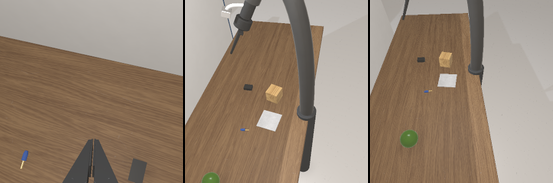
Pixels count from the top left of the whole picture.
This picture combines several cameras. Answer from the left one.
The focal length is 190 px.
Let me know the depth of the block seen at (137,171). That's 36.8 cm.
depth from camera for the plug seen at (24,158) 43.5 cm, roughly.
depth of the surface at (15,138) 46.7 cm.
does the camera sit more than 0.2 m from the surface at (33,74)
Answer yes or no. Yes.
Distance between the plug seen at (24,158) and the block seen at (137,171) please I'd say 24.8 cm.
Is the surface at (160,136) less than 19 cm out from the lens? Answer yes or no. No.
